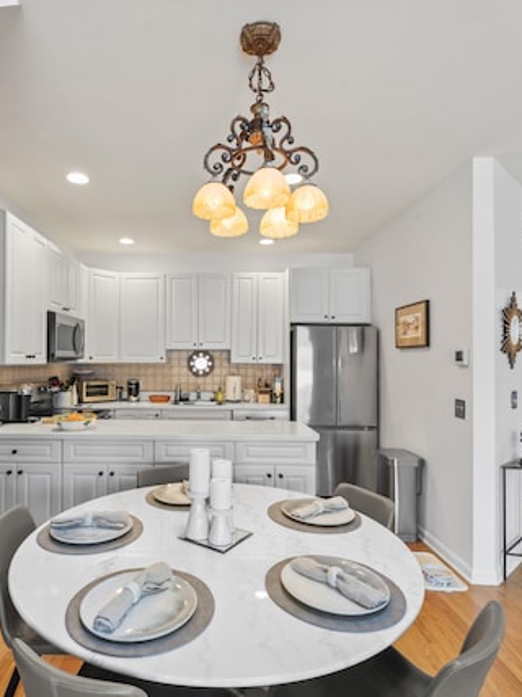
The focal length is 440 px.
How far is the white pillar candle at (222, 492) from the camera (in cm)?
147.9
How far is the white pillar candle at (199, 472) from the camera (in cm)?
154.3
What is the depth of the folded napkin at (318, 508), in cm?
177.8
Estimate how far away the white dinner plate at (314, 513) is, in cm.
170.5
